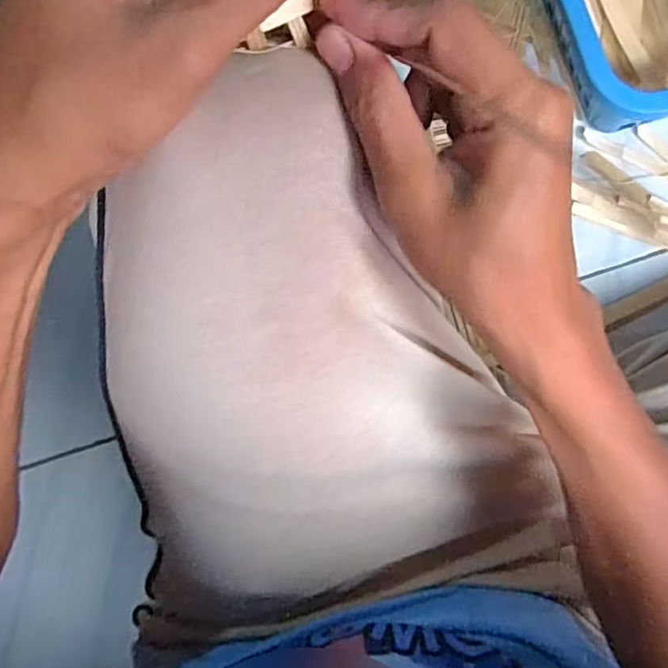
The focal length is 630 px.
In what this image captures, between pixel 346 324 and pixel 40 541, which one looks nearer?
pixel 346 324

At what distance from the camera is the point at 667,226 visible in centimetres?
59.8

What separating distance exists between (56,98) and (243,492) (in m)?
0.199

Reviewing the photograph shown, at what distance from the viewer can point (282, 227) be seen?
22.8cm

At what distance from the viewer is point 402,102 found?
209mm

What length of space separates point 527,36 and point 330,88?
1.658 feet

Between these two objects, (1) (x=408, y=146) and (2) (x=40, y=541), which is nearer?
(1) (x=408, y=146)

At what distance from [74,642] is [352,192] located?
2.122ft

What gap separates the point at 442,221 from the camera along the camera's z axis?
0.212 meters

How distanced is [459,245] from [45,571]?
655 mm

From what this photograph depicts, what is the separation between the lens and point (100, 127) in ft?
0.619

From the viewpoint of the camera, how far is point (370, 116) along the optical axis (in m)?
0.211

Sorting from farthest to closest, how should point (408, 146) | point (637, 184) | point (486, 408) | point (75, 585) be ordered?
point (75, 585), point (637, 184), point (486, 408), point (408, 146)

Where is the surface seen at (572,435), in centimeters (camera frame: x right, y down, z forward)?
(9.8, 3.9, 25.6)

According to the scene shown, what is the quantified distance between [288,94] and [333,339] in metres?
0.102

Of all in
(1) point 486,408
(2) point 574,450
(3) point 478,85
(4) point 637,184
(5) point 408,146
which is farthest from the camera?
(4) point 637,184

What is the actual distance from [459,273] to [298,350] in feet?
0.258

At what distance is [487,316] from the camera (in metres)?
0.228

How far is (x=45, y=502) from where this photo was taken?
70.8 cm

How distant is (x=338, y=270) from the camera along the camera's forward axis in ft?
0.818

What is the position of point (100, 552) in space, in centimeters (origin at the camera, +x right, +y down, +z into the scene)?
(-22.7, 20.9, 70.7)

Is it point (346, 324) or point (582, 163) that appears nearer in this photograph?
point (346, 324)

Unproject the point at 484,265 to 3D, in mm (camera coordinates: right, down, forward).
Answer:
(53, -25, 215)
